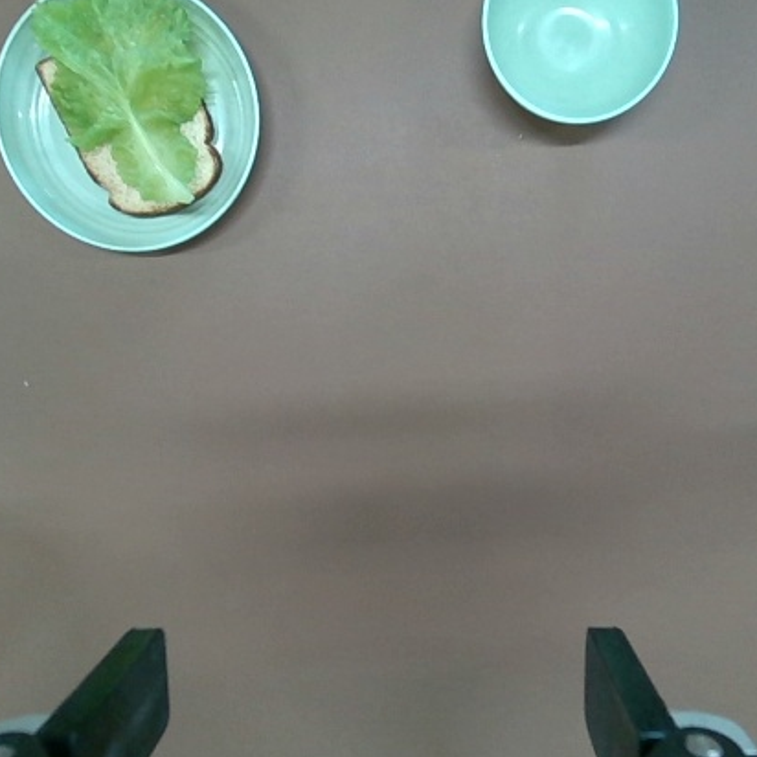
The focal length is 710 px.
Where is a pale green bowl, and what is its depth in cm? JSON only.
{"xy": [583, 0], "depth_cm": 51.4}
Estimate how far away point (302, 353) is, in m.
0.579
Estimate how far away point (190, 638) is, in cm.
62.2
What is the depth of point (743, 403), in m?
0.582
